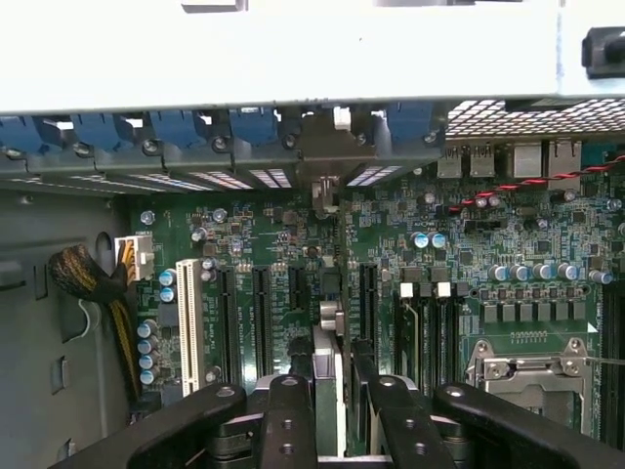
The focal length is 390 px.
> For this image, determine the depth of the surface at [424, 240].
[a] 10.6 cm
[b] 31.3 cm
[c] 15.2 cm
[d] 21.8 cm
d
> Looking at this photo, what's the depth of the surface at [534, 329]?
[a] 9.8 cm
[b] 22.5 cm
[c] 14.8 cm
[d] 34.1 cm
b
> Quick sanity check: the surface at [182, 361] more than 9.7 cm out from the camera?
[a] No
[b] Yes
b
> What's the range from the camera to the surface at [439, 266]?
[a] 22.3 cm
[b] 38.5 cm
a
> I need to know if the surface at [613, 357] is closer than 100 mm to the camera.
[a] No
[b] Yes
a
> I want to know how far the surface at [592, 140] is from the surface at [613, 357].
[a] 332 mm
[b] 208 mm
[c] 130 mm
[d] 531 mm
c
